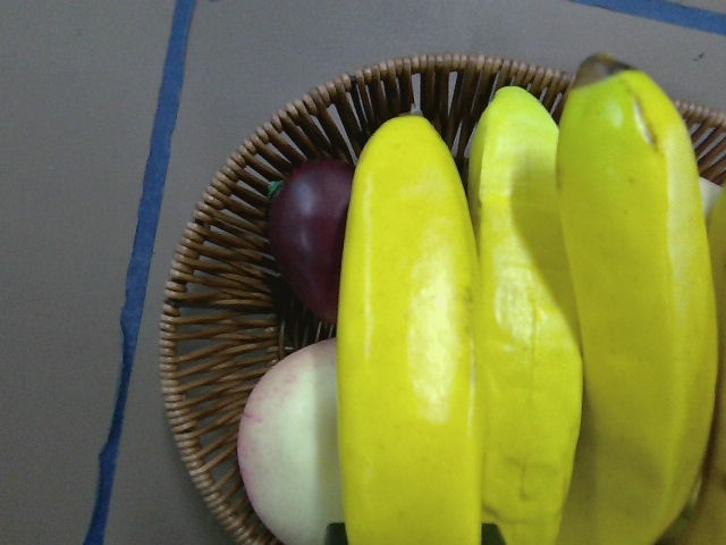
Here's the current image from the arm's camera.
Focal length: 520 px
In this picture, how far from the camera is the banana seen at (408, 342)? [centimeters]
13.3 centimeters

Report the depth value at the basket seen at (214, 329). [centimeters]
21.7 centimeters

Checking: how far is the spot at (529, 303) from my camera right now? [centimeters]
15.6 centimeters

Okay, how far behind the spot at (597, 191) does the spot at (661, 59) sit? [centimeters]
11.4 centimeters

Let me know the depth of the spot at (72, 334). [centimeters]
24.5 centimeters

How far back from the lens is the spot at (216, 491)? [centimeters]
20.7 centimeters

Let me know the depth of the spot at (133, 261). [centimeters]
24.4 centimeters

